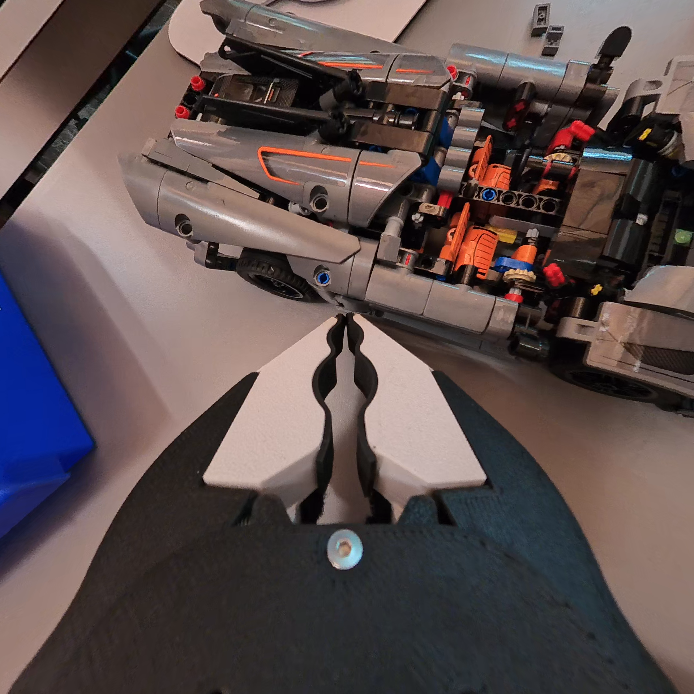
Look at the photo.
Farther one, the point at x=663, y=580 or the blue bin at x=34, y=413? The blue bin at x=34, y=413 is deeper.
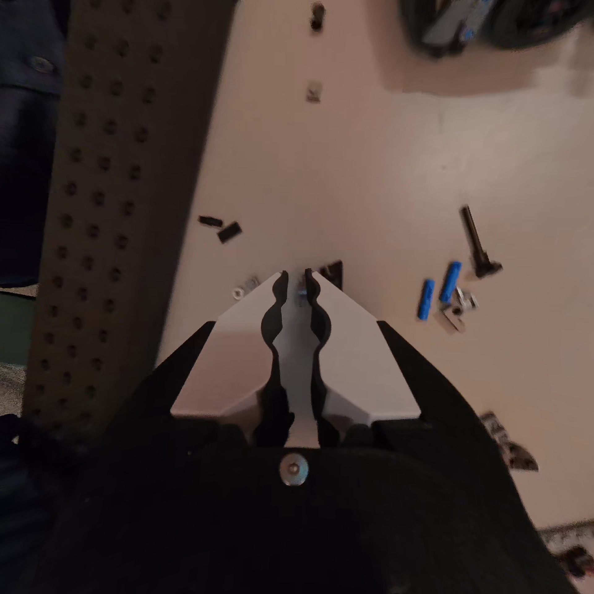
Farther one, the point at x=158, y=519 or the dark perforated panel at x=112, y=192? The dark perforated panel at x=112, y=192 is deeper.
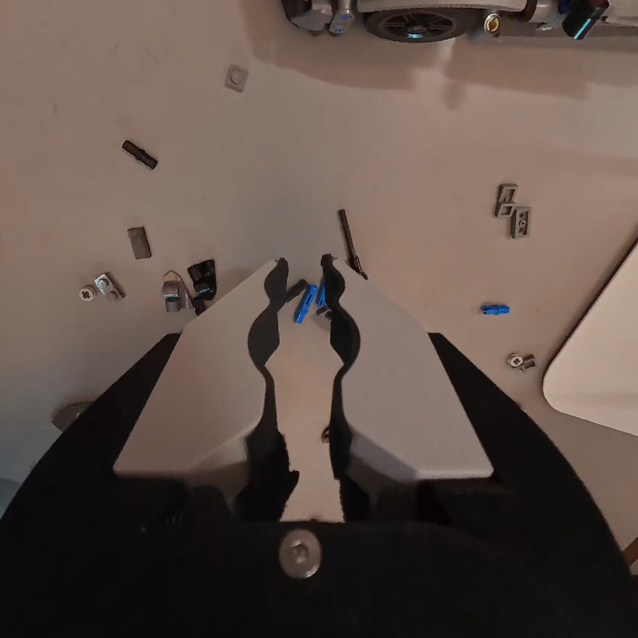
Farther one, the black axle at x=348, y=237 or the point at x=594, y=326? The point at x=594, y=326 is deeper.
